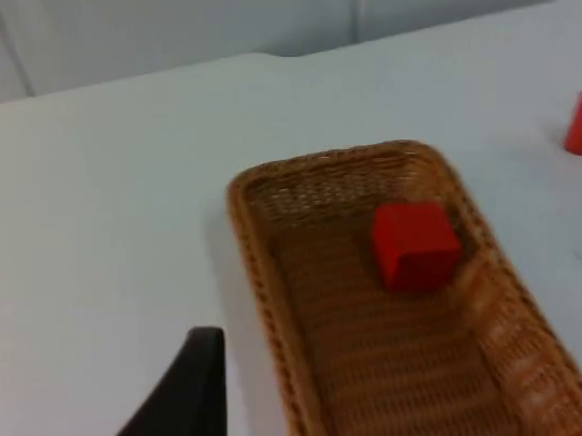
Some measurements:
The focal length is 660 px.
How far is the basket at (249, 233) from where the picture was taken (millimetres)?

518 millimetres.

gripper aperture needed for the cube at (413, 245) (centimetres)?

6.9 centimetres.

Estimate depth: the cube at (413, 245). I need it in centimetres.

49.7 centimetres.

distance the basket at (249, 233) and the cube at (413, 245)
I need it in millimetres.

125 millimetres.

